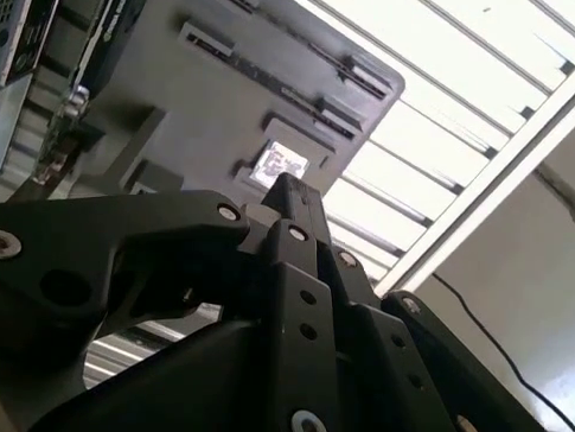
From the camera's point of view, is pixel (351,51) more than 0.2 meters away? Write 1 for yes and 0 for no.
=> 1
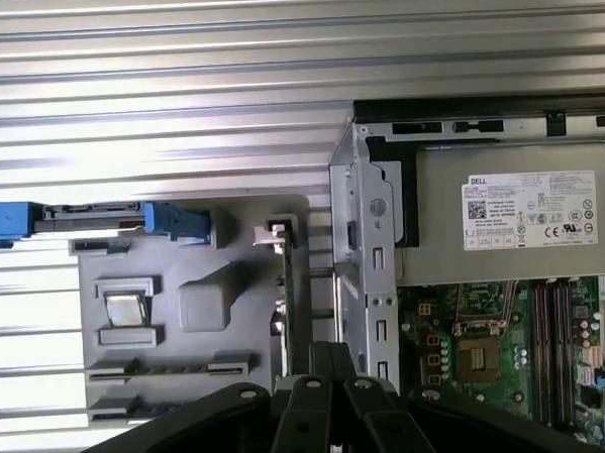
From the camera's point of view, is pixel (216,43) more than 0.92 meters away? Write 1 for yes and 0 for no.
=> 0
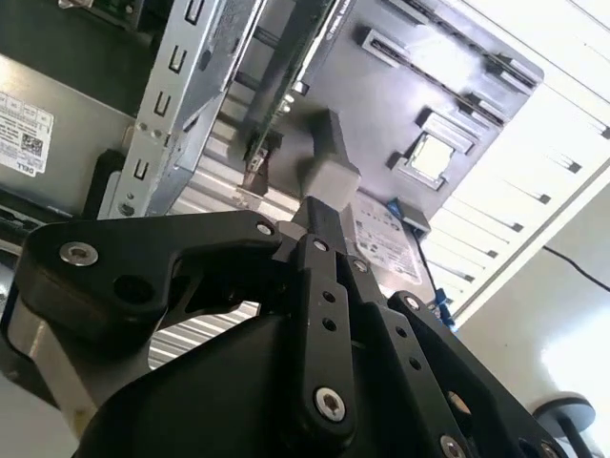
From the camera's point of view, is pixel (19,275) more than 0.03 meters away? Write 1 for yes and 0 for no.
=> 1
